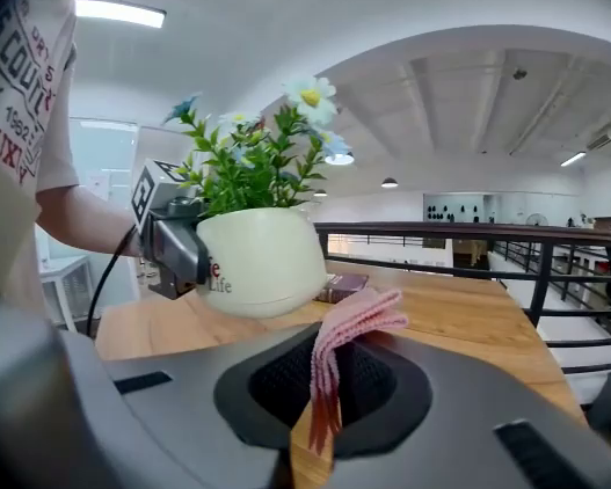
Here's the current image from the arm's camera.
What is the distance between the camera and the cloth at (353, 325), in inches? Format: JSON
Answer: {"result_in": 3.0}
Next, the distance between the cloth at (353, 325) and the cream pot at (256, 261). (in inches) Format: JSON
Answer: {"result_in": 2.8}
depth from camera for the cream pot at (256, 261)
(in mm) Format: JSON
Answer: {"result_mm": 116}
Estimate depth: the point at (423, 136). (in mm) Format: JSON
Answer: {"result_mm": 3637}
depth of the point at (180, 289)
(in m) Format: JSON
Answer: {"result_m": 0.182}
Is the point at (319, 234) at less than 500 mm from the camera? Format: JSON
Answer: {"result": false}
